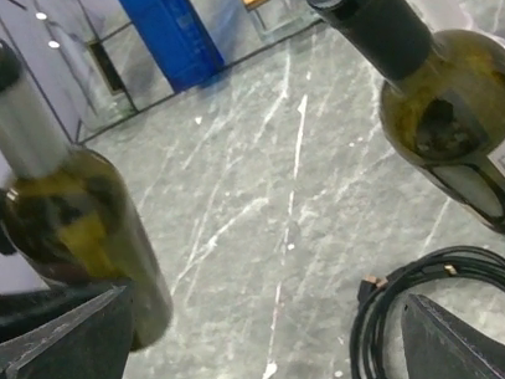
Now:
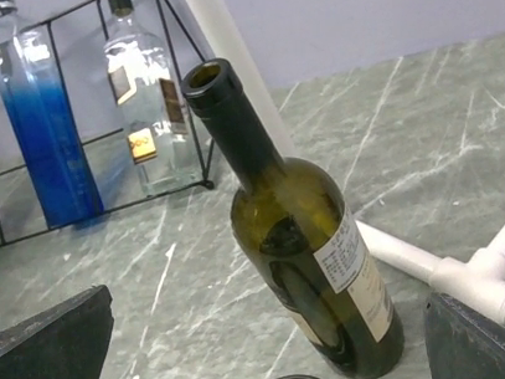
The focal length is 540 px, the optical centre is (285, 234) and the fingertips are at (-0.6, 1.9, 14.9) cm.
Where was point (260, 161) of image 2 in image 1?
[414, 59]
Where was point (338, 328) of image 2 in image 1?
[503, 201]
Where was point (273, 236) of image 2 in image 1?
[433, 138]
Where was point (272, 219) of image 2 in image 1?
[431, 121]
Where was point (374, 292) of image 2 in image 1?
out of view
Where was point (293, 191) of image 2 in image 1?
[455, 83]
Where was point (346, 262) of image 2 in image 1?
out of view
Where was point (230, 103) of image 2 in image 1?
[373, 6]
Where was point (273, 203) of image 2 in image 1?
[430, 99]
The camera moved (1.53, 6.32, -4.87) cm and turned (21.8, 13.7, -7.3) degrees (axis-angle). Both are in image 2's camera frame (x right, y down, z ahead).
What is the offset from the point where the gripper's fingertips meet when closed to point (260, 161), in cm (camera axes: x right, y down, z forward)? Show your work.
Match in image 1: (414, 59)
Lens distortion: small
Corrected for the turn = (414, 59) rotated by (-21.8, -13.7, 7.3) degrees = (286, 281)
Disparity in y = 281 - 161 = 120 px
Pixels from centre = 281 - 234 = 47 px
Depth = (focal length * move down - pixels from centre * move ahead) / disparity = (540 * 6.32 - 47 * (-4.87)) / 120 = (3412.8 - (-228.89)) / 120 = 3641.69 / 120 = 30.3 cm
Right of the camera = (x - centre x) * depth / focal length = (260 - 285) * 30.3 / 540 = -1.4 cm
Down from the camera = (y - centre y) * depth / focal length = (161 - 234) * 30.3 / 540 = -4.1 cm
From the fingertips = (right, down, depth) - fingertips = (-1.4, -4.1, 30.3) - (-0.6, 1.9, 14.9) = (-0.8, -6.0, 15.4) cm
Between the fingers? no
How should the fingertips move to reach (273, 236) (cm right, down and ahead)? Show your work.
Match in image 1: (433, 138)
Lens distortion: small
Corrected for the turn = (433, 138) rotated by (-21.8, -13.7, 7.3) degrees = (298, 357)
Disparity in y = 357 - 236 = 121 px
Pixels from centre = 357 - 234 = 123 px
Depth = (focal length * move down - pixels from centre * move ahead) / disparity = (540 * 6.32 - 123 * (-4.87)) / 121 = (3412.8 - (-599.01)) / 121 = 4011.81 / 121 = 33.2 cm
Right of the camera = (x - centre x) * depth / focal length = (273 - 285) * 33.2 / 540 = -0.7 cm
Down from the camera = (y - centre y) * depth / focal length = (236 - 234) * 33.2 / 540 = 0.1 cm
From the fingertips = (right, down, depth) - fingertips = (-0.7, 0.1, 33.2) - (-0.6, 1.9, 14.9) = (-0.1, -1.8, 18.3) cm
Between the fingers? no
